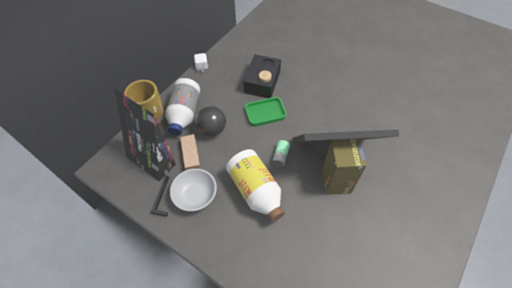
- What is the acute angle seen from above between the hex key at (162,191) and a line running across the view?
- ~78°
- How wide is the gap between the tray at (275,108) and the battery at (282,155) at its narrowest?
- ~62 millimeters
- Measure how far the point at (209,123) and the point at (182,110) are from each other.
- ~71 millimeters
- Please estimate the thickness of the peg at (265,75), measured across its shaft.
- ~28 millimeters
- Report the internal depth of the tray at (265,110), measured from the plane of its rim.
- ~9 millimeters
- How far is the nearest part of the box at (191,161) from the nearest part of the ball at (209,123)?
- ~13 millimeters
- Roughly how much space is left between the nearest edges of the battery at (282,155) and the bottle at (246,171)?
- ~29 millimeters
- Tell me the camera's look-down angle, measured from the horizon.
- ~57°
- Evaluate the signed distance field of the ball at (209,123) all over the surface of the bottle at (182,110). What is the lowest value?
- ~11 millimeters
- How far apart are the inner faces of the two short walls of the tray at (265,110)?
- ~80 millimeters
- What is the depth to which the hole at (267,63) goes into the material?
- ~5 millimeters
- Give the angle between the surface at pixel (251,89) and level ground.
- ~90°
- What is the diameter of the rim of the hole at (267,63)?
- ~34 millimeters
